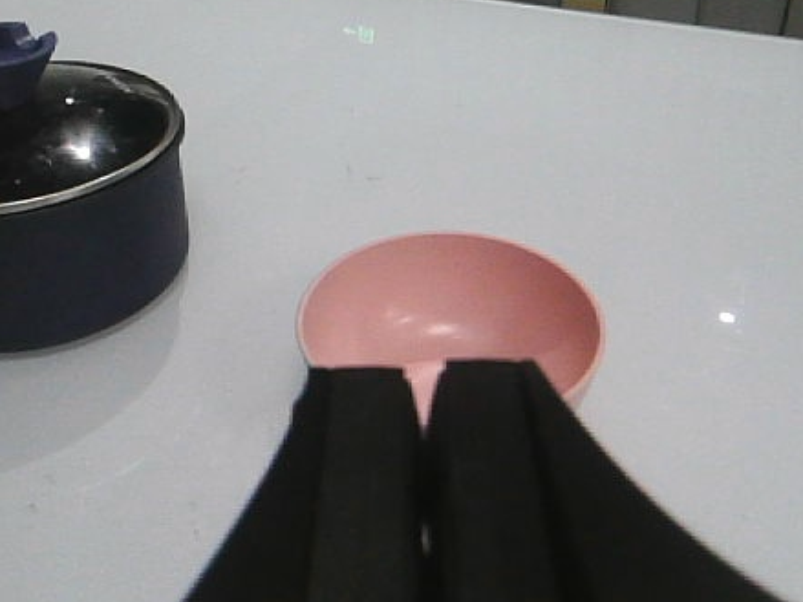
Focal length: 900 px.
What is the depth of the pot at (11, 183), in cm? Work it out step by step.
Real size ≈ 16.7 cm
Edge pixels: (5, 22), (5, 350)
Size in the image = 350 − 22 = 328 px
Depth = focal length × real size ÷ size in the image = 900 × 16.7 ÷ 328 = 45.8 cm
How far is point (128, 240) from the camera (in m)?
0.46
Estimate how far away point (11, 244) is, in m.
0.42
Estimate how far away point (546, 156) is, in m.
0.65
